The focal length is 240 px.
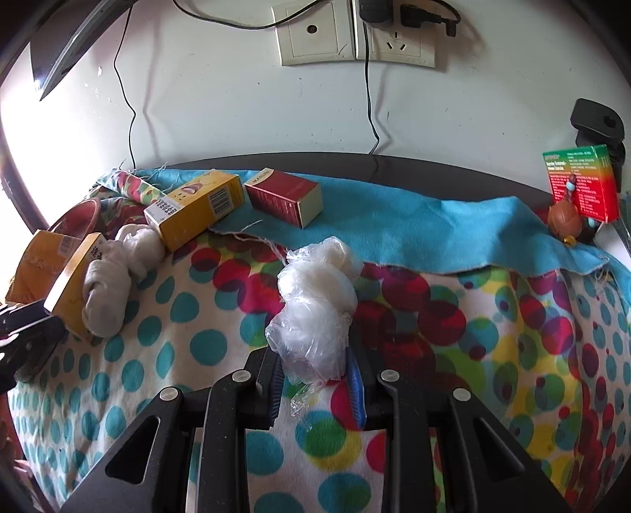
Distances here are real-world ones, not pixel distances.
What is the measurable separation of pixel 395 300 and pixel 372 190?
0.358 ft

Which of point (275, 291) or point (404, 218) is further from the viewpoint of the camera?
point (404, 218)

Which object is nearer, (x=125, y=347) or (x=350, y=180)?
(x=125, y=347)

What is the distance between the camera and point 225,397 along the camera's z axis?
0.212ft

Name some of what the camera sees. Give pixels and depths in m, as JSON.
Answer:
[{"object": "blue cloth", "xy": [414, 229], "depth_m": 0.173}]

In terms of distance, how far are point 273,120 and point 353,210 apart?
0.181 meters

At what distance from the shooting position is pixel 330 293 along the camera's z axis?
10.5cm

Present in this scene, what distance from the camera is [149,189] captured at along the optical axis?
0.823 feet

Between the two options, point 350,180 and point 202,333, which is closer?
point 202,333

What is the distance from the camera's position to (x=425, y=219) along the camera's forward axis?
178mm

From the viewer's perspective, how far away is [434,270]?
0.485 ft

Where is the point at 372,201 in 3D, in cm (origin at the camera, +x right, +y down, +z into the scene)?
(5.0, -5.7, 19.7)

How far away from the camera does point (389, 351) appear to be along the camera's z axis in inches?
4.71

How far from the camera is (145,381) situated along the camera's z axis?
0.117m

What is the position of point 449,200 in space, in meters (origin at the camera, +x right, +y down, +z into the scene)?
(0.128, -0.064, 0.199)

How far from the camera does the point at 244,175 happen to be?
246mm

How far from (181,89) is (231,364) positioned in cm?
36.5

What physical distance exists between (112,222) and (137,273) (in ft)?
0.601
